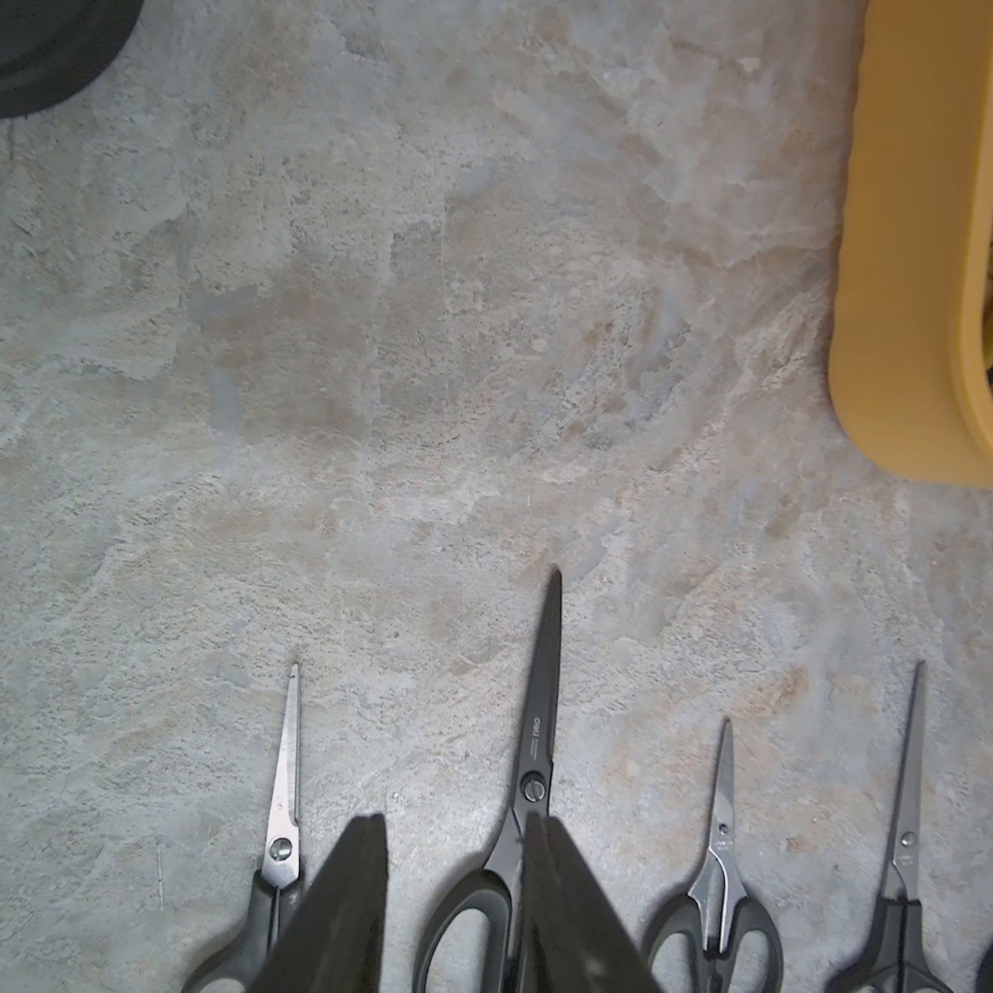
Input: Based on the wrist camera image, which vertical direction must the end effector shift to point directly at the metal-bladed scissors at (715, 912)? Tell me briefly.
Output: Should be down.
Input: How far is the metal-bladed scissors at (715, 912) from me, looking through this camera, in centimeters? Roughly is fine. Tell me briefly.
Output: About 22 cm.
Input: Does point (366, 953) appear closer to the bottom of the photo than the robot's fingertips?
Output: Yes.
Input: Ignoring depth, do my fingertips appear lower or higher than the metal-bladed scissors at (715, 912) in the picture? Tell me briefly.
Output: The fingertips are higher in the picture.
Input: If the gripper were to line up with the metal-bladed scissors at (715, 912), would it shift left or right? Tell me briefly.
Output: right
